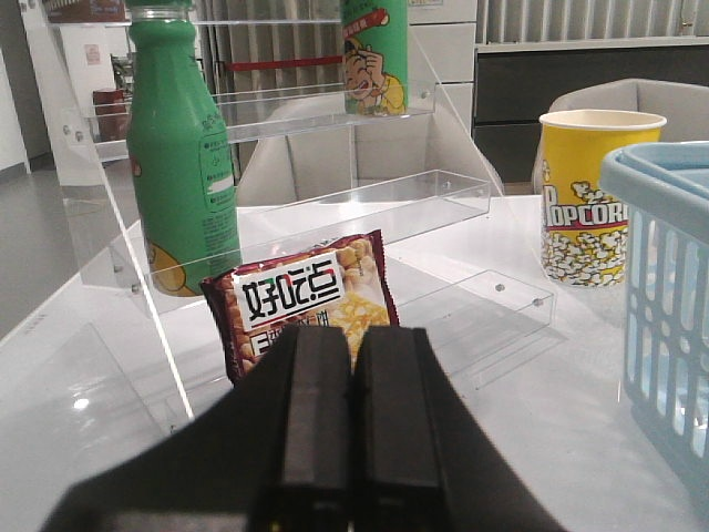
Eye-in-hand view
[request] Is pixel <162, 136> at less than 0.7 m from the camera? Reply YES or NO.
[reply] YES.
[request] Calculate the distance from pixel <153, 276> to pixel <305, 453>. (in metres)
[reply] About 0.325 m.
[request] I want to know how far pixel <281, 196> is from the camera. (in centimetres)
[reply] About 103.4 cm.
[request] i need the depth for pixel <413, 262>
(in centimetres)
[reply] About 69.1 cm.
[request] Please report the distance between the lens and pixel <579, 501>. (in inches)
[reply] About 12.9 in.
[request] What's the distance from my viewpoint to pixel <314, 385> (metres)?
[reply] About 0.092 m.
